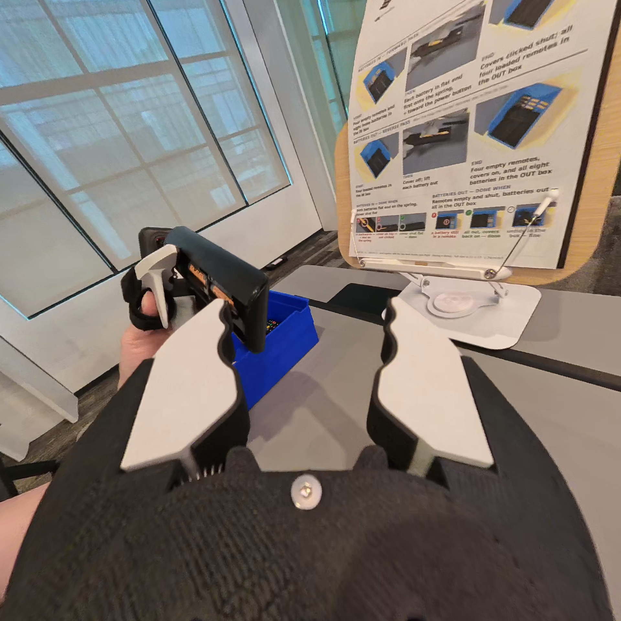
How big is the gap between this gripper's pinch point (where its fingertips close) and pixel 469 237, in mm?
278

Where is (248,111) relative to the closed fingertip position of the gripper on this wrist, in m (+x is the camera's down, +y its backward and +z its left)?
(-2.238, -2.787, 0.696)

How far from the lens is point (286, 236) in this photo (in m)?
3.441

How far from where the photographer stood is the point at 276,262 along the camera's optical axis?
3.210 metres

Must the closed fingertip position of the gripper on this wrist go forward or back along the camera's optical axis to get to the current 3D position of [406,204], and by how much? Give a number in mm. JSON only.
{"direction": "forward", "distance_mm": 229}

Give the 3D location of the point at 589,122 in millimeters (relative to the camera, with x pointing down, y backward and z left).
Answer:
(-165, -228, -244)

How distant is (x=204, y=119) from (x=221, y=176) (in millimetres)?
539

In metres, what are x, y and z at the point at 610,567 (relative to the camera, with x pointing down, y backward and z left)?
(0.194, -0.197, -0.227)

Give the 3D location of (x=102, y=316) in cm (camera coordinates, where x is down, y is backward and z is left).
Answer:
(5.4, -236.6, 189.3)

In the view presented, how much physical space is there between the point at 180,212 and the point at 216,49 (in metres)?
1.677

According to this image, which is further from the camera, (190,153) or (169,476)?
(190,153)

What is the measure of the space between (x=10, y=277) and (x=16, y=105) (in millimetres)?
1249

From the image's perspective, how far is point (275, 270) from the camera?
10.480ft

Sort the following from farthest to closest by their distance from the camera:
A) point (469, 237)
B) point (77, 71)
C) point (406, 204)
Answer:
1. point (77, 71)
2. point (406, 204)
3. point (469, 237)

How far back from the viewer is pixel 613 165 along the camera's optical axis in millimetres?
226

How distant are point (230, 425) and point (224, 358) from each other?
2.9 cm

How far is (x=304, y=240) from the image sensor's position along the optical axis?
3.747 metres

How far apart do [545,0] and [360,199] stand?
0.254 metres

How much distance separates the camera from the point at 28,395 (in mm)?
1987

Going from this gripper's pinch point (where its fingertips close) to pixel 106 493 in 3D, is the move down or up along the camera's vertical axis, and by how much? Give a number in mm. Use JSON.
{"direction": "down", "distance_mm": 44}

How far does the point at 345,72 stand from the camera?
367.2 centimetres

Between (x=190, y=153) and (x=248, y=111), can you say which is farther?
(x=248, y=111)

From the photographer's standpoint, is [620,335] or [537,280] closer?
[537,280]

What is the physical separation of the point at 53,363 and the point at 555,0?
318.9 centimetres

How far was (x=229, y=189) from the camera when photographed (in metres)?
2.948

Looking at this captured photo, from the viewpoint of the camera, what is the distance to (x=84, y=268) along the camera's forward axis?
227.9 cm

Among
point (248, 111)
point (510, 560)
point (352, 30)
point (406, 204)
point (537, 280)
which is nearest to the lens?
point (510, 560)
